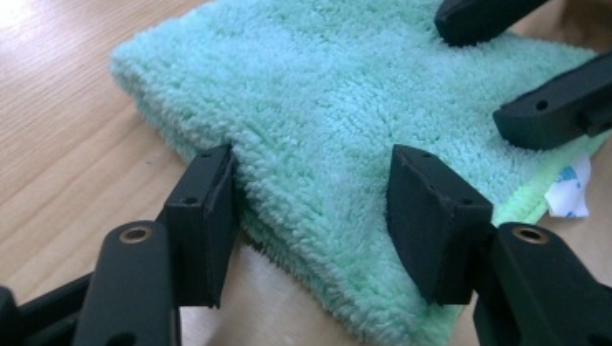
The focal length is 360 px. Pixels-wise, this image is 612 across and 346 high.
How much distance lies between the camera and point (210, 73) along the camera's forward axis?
0.105 m

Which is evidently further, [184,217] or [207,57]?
[207,57]

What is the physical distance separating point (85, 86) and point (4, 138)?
0.033m

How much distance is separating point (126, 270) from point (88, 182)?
0.070m

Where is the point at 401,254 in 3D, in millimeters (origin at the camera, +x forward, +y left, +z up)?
(90, -23, -20)

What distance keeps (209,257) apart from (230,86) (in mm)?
52

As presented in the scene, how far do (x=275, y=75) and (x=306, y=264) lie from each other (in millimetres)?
57

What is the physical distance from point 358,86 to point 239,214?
0.184 feet

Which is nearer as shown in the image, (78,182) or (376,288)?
(376,288)

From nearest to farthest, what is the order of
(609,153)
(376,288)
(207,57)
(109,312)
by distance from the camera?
(109,312) → (376,288) → (207,57) → (609,153)

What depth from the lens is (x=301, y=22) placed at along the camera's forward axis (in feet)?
0.408

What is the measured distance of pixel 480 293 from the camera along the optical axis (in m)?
0.073

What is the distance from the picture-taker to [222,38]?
0.114 meters

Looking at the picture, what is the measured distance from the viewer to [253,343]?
3.69 inches

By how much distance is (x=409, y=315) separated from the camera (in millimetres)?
82

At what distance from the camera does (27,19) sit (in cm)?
15.1

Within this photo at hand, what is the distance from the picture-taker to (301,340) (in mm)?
95

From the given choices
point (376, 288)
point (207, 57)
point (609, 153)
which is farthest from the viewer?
point (609, 153)

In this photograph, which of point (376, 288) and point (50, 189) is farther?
point (50, 189)

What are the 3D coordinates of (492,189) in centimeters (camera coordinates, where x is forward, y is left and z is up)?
(10.2, -5.2, -0.5)

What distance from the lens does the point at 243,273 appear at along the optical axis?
10.3 cm

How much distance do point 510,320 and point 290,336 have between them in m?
0.053

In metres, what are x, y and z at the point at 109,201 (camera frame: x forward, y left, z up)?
(0.111, 0.062, -0.009)
